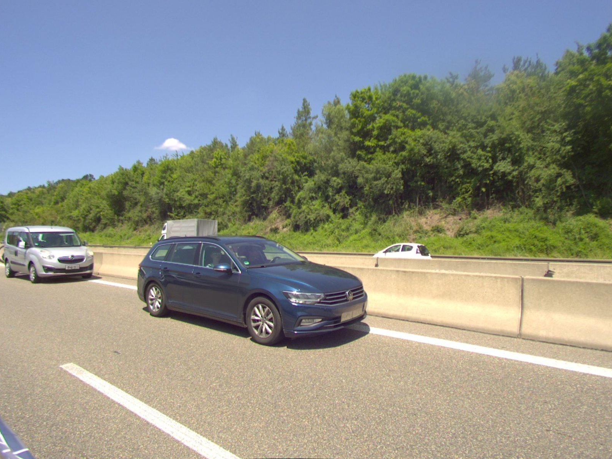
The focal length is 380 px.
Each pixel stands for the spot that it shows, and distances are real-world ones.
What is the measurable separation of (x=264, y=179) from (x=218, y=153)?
14560 mm

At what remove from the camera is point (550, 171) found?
2889cm

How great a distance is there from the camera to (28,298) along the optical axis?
9.00m

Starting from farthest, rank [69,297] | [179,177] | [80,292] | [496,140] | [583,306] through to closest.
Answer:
[179,177], [496,140], [80,292], [69,297], [583,306]

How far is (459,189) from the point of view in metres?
35.4

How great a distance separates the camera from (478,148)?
109ft

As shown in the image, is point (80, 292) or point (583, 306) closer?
point (583, 306)

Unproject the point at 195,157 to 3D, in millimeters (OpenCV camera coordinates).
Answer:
(-21037, -13305, 71496)

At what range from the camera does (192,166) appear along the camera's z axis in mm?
67386

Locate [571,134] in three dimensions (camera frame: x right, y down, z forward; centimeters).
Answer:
(1959, -684, 2894)

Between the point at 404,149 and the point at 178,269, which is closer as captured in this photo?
the point at 178,269

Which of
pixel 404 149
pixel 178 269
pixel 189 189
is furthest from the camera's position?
pixel 189 189

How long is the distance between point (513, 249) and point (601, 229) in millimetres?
5605

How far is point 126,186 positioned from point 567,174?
243ft

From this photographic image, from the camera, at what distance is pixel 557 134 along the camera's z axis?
29975 millimetres

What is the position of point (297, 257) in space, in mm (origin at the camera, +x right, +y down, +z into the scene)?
(-162, 486, 6744)

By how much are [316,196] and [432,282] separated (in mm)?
39204

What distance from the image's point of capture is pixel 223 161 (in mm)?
62414

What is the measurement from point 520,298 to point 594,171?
31260mm

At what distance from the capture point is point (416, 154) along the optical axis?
36.8 metres

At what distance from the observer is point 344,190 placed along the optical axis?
41.2 m

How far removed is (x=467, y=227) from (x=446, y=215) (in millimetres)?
3292

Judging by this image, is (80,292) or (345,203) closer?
(80,292)
